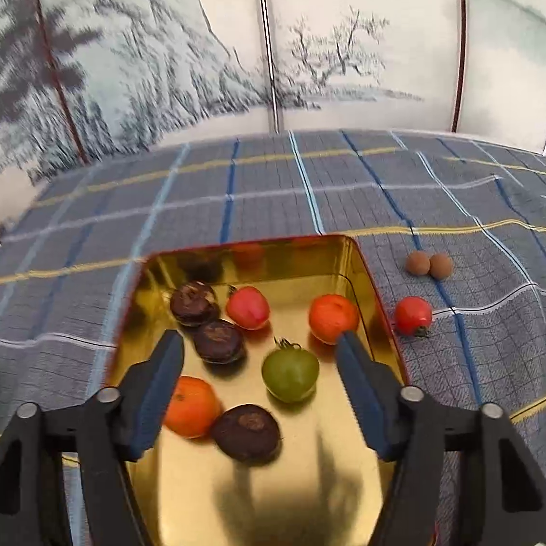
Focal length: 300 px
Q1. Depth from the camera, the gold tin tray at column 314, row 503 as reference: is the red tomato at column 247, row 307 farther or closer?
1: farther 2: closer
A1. 1

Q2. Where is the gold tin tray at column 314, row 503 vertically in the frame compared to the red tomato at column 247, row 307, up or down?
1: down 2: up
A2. 1

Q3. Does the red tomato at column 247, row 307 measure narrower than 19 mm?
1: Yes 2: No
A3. 2

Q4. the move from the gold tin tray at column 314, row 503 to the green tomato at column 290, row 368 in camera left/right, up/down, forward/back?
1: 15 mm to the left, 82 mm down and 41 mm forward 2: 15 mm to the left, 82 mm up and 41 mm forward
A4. 2

